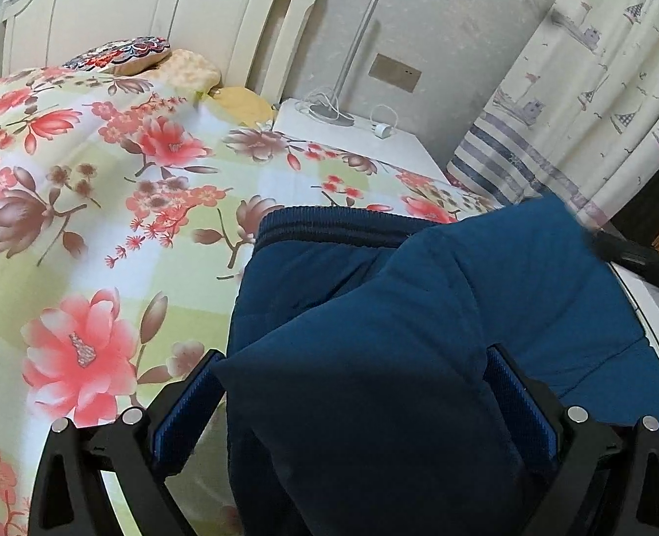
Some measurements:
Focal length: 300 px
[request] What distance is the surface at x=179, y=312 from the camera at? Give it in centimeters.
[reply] 15.2
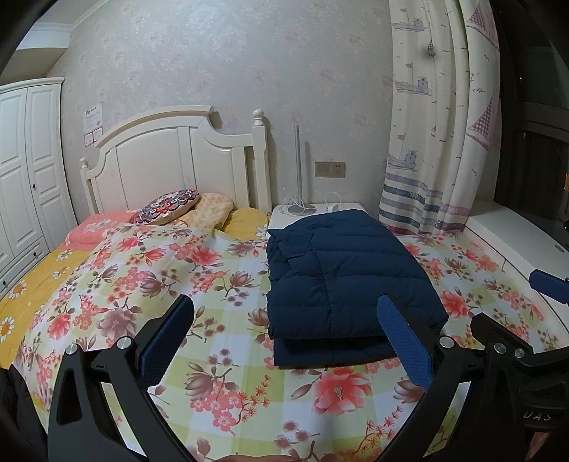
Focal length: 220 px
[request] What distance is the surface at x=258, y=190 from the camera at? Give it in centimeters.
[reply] 120.6
